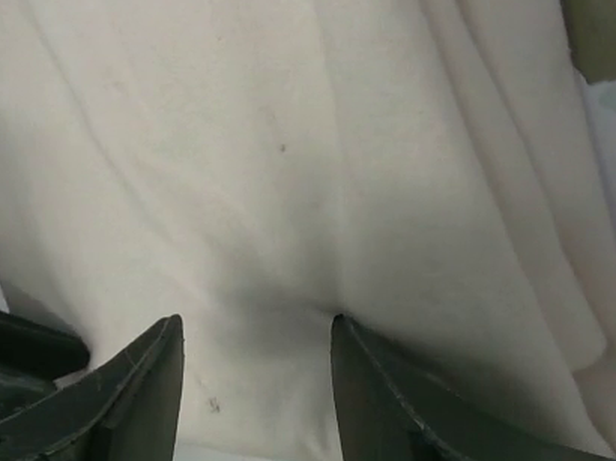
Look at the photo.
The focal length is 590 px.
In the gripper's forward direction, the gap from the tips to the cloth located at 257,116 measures 3.3 cm.
